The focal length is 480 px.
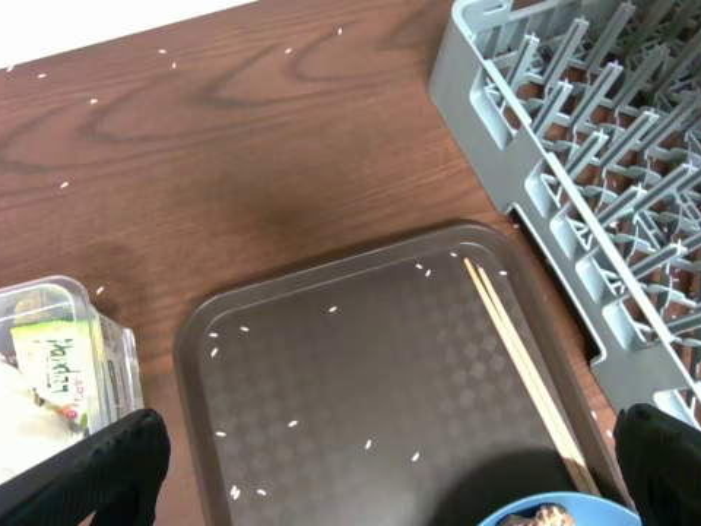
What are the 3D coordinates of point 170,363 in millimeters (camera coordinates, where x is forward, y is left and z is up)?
(393, 143, -80)

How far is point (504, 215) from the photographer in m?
0.43

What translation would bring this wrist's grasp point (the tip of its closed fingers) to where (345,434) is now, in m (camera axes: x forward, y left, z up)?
(0.277, 0.011, -0.100)

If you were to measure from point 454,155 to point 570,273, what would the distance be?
164 mm

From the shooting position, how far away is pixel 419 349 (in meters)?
0.39

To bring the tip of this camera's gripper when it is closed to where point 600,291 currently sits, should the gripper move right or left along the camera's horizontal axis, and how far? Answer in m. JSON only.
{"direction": "right", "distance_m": 0.185}

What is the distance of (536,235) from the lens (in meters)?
0.39

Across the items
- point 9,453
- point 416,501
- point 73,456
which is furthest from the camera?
point 416,501

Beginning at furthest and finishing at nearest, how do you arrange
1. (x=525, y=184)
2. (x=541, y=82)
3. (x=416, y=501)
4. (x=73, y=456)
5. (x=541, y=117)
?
(x=541, y=82), (x=541, y=117), (x=525, y=184), (x=416, y=501), (x=73, y=456)

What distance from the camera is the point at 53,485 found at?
0.07 meters

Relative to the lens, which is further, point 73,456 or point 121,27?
point 121,27

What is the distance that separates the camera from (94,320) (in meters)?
0.33

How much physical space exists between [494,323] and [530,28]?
29.9 centimetres

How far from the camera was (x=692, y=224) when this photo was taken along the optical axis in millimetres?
411

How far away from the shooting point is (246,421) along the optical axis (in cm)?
37.6

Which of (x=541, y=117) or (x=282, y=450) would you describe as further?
(x=541, y=117)

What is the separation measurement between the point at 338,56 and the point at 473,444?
15.74 inches

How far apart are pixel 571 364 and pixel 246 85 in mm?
407

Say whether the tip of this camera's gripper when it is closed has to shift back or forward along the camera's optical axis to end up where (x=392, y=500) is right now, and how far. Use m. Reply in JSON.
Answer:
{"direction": "forward", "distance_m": 0.260}

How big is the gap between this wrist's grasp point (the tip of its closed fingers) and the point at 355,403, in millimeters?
295

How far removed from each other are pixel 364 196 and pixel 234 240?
124 mm

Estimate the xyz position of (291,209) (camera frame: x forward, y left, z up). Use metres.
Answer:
(0.440, 0.053, 0.049)

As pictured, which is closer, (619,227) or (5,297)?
(5,297)

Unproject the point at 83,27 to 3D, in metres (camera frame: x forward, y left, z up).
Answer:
(0.483, 0.258, 0.230)

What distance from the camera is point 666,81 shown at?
45.8 cm

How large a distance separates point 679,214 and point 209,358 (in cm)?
43.7

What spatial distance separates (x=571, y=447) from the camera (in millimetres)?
362
